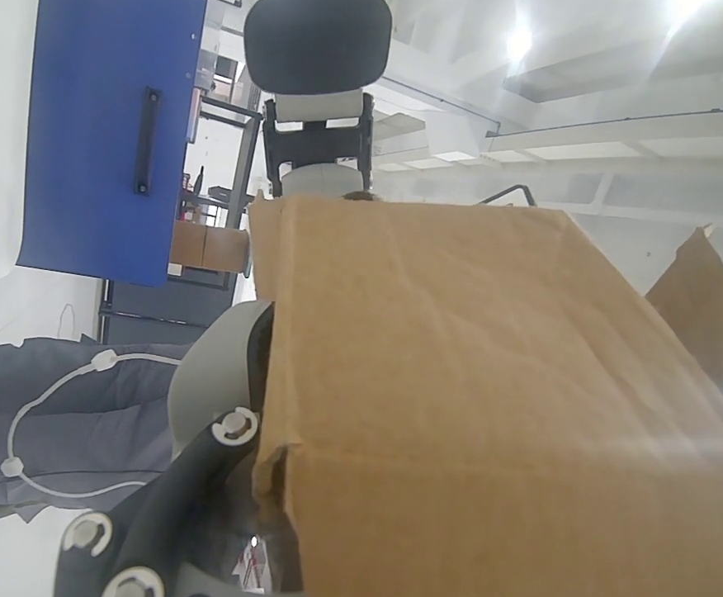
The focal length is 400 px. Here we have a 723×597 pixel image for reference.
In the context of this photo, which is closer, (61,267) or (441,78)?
(61,267)

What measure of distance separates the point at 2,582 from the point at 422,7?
7590 millimetres

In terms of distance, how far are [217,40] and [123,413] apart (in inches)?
230.20

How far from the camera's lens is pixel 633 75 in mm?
4789

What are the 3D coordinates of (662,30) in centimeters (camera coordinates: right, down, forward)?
(290.1, -257.8, 430.0)

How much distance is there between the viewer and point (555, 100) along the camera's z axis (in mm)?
5611

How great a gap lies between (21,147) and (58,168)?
6.0 centimetres

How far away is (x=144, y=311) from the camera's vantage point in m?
3.835

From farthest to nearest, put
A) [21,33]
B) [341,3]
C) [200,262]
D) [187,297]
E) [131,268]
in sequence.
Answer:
[187,297] > [200,262] > [131,268] > [21,33] > [341,3]

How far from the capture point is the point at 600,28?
4.683 meters

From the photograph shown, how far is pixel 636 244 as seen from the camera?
5407mm

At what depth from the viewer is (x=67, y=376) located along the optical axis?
791mm

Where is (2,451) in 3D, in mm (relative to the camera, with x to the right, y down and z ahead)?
(-683, 288, 608)

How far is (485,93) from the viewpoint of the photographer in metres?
5.805

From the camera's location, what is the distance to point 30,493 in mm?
615

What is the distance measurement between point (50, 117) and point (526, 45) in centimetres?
609.4

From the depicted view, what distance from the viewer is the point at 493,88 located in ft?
18.914

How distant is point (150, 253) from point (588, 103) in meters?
6.018

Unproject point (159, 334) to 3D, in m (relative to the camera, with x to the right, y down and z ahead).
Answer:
(-2.122, 0.357, 3.891)

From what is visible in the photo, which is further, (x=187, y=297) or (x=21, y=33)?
(x=187, y=297)

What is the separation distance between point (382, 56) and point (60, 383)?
968 millimetres

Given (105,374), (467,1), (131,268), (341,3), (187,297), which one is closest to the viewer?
(341,3)

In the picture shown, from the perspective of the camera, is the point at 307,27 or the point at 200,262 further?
the point at 200,262
